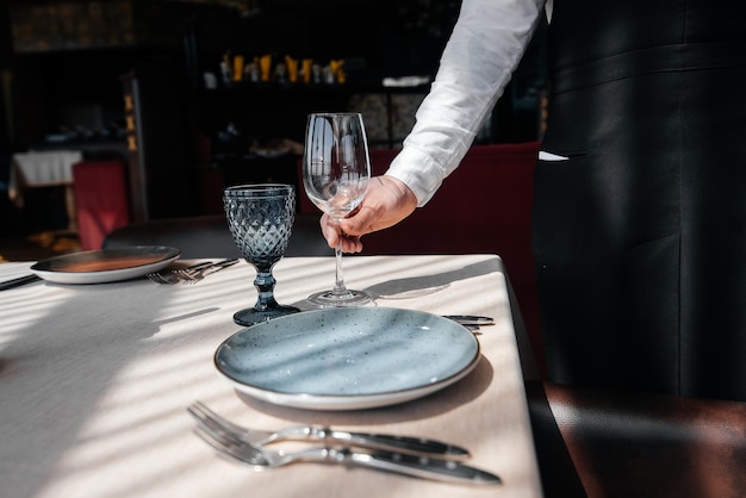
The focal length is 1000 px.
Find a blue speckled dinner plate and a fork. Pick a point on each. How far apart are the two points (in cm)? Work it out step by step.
Blue speckled dinner plate: at (348, 358), depth ~ 95.2 cm
Fork: at (348, 459), depth ~ 76.4 cm
Difference across the image ~ 5.7 cm
Depth difference = 95.2 - 76.4 = 18.8 cm
Total distance = sqrt(difference across the image**2 + depth difference**2) = sqrt(5.7**2 + 18.8**2) = 19.6 cm
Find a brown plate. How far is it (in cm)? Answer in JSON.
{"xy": [105, 265], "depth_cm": 149.4}
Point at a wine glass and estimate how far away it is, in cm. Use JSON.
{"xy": [336, 185], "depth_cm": 119.8}
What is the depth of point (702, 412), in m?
1.099
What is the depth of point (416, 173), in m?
1.466
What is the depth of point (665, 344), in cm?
144.7
